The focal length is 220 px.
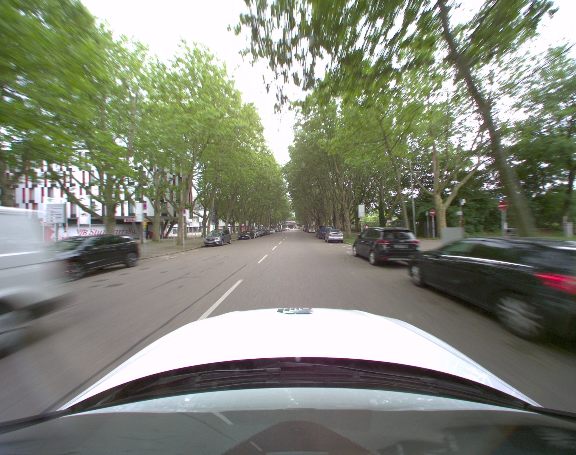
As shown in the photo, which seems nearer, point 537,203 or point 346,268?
point 346,268

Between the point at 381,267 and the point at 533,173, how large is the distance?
25.4m

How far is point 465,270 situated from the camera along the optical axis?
4025 millimetres

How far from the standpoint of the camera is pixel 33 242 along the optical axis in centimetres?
313

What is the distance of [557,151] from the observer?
61.2 ft

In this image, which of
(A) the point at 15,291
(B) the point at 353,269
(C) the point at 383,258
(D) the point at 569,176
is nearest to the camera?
(A) the point at 15,291

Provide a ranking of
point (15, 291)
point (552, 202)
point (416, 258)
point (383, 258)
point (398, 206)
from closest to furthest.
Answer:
point (15, 291) → point (416, 258) → point (383, 258) → point (552, 202) → point (398, 206)

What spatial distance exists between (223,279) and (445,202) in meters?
22.1

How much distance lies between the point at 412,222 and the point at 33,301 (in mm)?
31143

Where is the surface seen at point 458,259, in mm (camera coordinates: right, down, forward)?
(3367, 669, 4366)

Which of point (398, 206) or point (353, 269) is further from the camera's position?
point (398, 206)

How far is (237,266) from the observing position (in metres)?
8.82

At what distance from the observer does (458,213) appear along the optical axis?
20.0 meters

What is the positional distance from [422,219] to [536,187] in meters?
10.8

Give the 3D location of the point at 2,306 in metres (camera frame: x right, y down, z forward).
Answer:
(-3.62, 0.99, 2.69)

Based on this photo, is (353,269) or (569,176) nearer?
(353,269)

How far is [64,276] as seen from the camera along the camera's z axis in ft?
11.3

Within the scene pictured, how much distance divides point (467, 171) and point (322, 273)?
35.8 meters

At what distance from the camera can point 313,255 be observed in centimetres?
1197

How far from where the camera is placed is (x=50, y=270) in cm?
326

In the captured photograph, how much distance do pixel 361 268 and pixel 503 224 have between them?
20.2m

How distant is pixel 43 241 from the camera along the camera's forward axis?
325 cm

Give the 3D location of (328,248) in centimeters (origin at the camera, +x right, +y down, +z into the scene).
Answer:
(275, 167, 1646)
